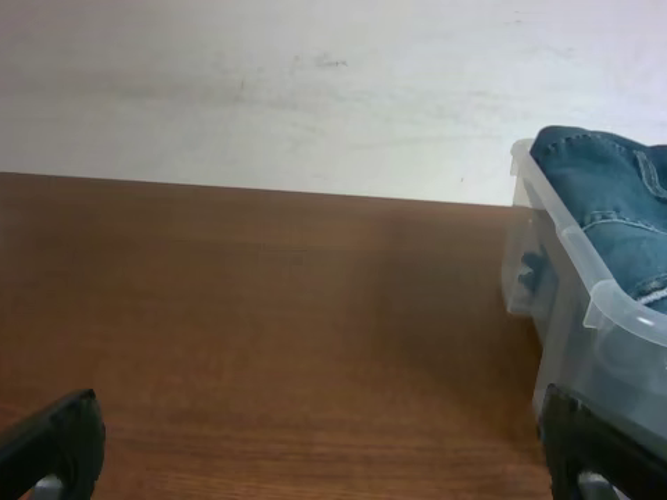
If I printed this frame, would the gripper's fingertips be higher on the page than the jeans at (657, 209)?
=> No.
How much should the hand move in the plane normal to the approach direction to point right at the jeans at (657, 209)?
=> 21.1 centimetres to the right, 2.8 centimetres down.
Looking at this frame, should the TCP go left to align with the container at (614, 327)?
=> No.
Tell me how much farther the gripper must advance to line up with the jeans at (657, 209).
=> About 19.5 centimetres.
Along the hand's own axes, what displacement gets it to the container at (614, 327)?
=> 13.1 centimetres to the right, 4.7 centimetres down, 9.5 centimetres forward.
